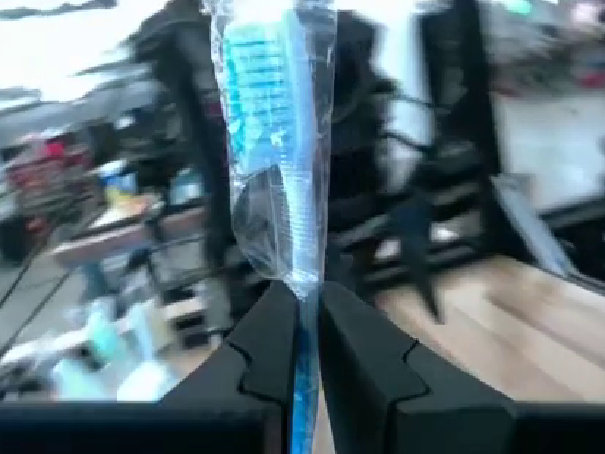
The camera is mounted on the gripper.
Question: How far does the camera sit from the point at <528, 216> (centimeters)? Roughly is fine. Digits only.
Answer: 64

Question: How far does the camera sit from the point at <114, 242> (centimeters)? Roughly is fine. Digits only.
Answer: 157

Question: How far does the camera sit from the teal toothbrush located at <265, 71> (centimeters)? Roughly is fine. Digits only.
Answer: 12

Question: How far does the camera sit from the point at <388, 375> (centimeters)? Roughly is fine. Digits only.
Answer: 7

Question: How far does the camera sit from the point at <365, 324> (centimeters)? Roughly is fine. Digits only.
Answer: 8

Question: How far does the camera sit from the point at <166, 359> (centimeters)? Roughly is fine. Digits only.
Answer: 60

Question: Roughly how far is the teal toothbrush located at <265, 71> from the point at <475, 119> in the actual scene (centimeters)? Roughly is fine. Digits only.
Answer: 59

